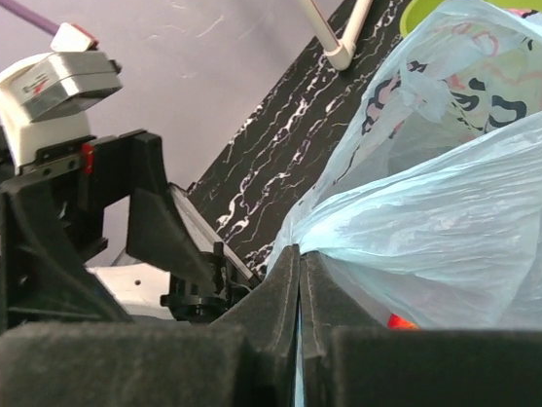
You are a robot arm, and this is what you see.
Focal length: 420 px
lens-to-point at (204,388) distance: 32 mm
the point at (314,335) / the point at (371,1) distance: 768 mm
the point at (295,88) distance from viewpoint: 758 mm
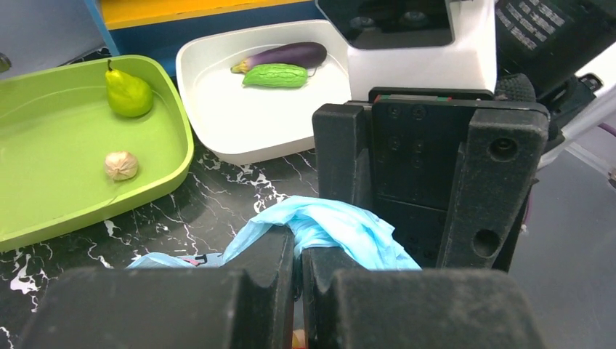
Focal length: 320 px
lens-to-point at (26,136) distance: 533 mm
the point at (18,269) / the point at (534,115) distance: 604 mm
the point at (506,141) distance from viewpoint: 102 mm
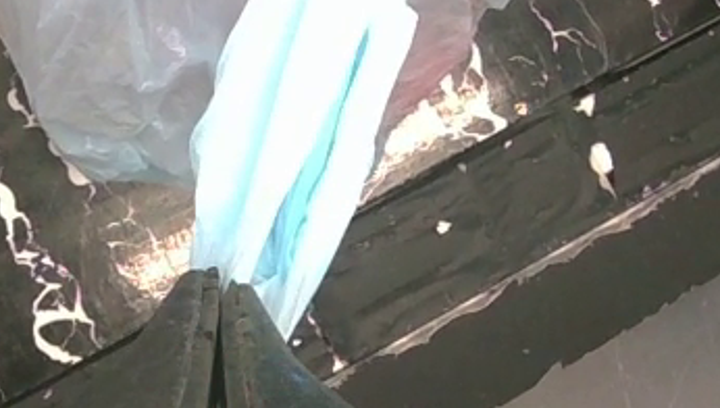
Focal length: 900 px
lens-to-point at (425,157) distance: 439 mm
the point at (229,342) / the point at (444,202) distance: 338 mm
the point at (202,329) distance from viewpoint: 117 mm
